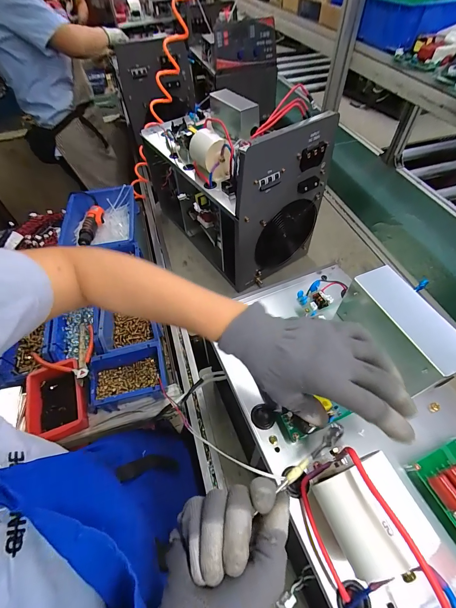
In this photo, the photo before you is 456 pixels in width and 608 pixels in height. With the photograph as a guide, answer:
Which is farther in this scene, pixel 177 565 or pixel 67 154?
pixel 67 154

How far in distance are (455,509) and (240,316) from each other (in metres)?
0.27

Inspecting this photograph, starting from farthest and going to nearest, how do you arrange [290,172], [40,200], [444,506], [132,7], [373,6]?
[132,7] > [40,200] > [373,6] > [290,172] > [444,506]

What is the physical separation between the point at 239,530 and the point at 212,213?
663 mm

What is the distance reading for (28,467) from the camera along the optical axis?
0.19m

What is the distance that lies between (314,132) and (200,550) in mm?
633

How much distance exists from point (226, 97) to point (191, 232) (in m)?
0.38

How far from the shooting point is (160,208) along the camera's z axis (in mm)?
1011

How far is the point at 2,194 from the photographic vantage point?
1.45 metres

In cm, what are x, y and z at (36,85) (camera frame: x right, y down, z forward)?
(-68.5, -78.4, 100.4)

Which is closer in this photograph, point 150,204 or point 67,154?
point 150,204

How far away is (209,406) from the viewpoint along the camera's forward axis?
602mm

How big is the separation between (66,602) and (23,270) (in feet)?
0.79

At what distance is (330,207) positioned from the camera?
37.10 inches

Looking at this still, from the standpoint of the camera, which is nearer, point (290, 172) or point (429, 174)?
point (290, 172)

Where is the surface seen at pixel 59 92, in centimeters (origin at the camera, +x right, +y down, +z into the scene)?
(-62.6, -78.4, 103.8)

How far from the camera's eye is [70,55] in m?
0.96

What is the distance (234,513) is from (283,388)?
105mm

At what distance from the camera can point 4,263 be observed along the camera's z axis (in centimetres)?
23.3

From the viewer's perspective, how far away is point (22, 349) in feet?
2.06

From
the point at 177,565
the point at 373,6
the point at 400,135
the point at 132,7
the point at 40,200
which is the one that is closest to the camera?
the point at 177,565

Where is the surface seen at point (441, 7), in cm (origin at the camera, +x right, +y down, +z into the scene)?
(47.5, -65.9, 62.2)

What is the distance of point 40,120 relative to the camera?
110.7cm
